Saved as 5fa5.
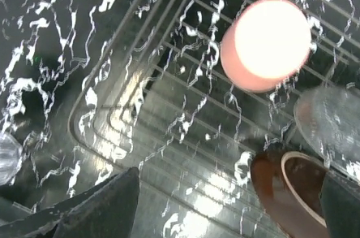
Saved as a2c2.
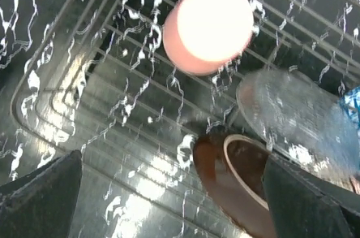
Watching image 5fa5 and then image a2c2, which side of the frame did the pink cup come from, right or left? right
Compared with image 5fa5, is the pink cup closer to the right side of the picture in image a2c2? no
